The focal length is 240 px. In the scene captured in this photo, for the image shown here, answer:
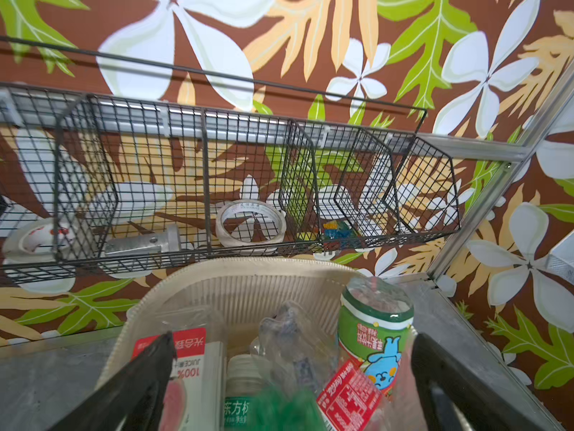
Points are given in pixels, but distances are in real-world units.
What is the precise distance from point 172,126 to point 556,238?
771mm

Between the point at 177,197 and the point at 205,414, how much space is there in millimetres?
290

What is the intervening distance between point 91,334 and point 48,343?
63mm

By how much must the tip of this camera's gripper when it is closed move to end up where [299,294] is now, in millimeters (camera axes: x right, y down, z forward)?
(13, 39, 194)

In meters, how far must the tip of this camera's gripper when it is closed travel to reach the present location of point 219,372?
0.099

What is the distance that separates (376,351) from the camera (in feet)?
0.641

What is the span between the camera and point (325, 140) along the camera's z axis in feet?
1.159

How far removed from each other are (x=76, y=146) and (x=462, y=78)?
57.7 centimetres

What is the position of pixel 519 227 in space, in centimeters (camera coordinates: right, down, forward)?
(56.6, 2.7, 57.4)

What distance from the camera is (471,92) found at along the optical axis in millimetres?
424

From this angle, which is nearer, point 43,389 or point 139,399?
point 139,399

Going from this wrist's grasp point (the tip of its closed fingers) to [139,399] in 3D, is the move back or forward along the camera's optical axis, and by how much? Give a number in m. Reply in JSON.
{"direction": "back", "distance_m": 0.018}

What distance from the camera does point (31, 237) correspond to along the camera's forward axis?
240 millimetres

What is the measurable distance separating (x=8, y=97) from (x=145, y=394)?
294 mm

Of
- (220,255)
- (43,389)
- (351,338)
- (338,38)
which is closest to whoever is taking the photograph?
(351,338)

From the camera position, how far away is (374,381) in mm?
202

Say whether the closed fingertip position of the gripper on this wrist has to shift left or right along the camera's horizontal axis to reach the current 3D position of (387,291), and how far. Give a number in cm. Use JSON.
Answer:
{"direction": "right", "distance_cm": 9.0}

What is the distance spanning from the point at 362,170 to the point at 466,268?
0.507m

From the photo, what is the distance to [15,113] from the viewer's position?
0.231 m

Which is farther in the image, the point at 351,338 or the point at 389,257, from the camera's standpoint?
the point at 389,257

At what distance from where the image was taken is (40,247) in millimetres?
248

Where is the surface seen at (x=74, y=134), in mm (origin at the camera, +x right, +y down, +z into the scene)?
(-246, -89, 284)

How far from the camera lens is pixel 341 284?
27.6 centimetres

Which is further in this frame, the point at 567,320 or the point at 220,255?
the point at 567,320

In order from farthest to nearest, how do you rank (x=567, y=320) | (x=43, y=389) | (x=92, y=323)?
(x=567, y=320)
(x=92, y=323)
(x=43, y=389)

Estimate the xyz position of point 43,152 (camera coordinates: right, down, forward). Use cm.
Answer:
(-28.3, -6.9, 28.6)

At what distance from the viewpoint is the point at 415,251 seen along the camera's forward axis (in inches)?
27.36
